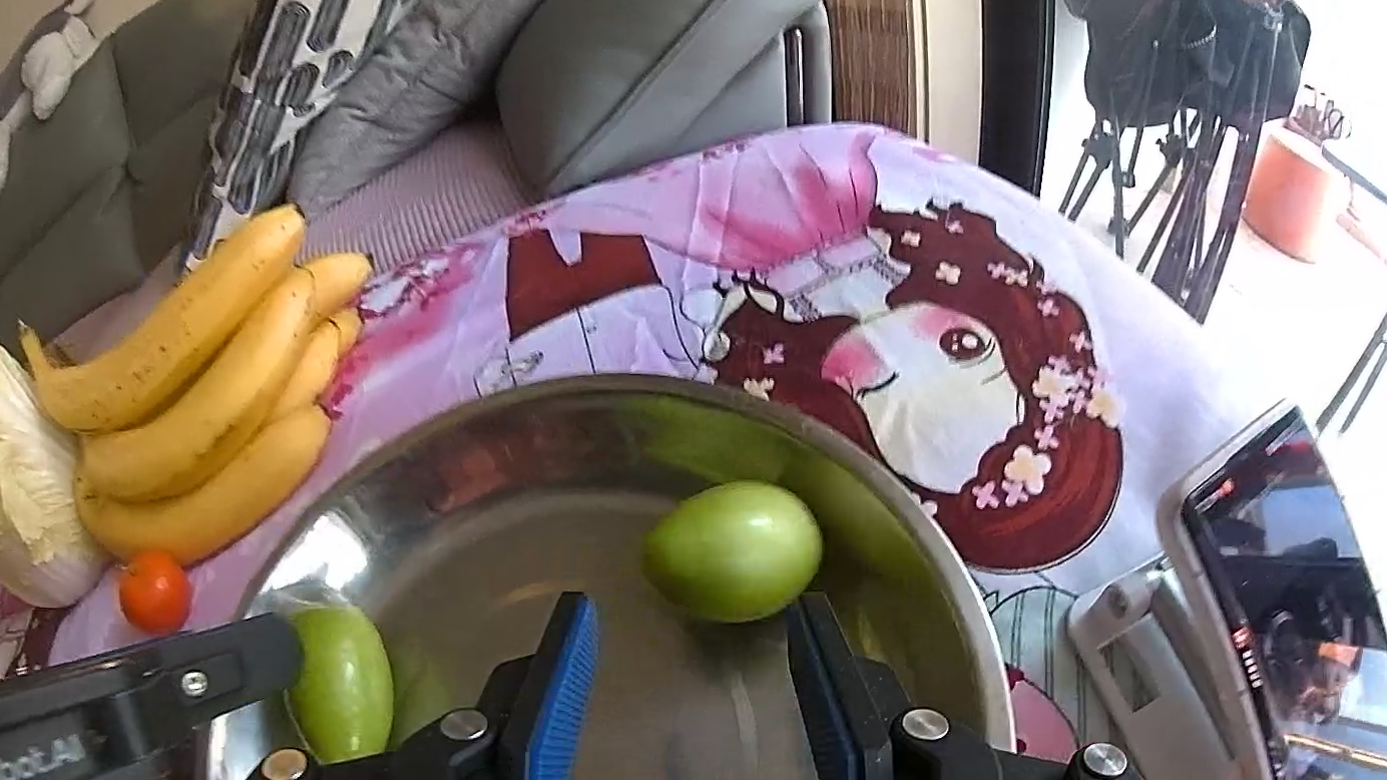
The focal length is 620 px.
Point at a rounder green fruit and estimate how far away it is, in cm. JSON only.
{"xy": [735, 552], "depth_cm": 15.6}
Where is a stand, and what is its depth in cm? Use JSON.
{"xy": [1172, 717], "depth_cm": 12.1}
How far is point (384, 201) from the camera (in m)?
0.462
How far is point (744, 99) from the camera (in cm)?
42.1
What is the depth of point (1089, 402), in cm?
19.3
